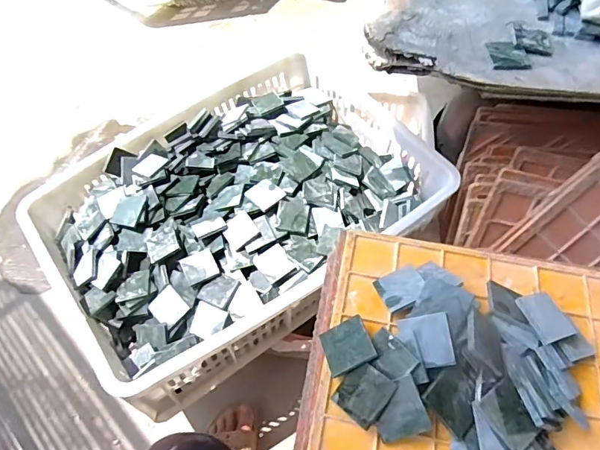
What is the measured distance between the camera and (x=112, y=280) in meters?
0.676

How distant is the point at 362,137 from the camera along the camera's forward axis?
87.7cm

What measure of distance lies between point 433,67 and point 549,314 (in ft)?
1.063

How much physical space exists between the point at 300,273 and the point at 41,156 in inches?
28.87

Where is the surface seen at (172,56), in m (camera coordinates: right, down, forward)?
(-0.352, -0.462, 1.261)

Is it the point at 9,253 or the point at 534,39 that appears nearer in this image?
the point at 534,39

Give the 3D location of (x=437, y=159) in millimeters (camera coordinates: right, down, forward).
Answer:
(220, -104, 739)

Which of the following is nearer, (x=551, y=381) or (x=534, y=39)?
(x=551, y=381)

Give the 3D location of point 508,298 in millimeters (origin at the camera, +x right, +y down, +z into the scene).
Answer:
(214, 76, 477)

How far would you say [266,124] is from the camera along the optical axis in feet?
2.639

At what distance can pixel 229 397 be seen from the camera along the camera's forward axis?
81.5cm

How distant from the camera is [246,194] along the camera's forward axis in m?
0.737

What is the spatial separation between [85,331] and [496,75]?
613 mm

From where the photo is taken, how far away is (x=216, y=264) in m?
0.695

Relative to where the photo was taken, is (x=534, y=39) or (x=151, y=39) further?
(x=151, y=39)

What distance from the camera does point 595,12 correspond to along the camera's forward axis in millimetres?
568

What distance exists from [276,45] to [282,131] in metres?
0.551

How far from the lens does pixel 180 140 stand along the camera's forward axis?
2.664ft

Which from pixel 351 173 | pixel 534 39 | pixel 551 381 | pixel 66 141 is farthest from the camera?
pixel 66 141

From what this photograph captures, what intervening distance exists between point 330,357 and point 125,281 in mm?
372

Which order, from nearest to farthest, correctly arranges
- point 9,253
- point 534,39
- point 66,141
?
point 534,39 < point 9,253 < point 66,141

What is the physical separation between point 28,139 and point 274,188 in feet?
2.299

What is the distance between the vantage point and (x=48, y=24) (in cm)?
126.3
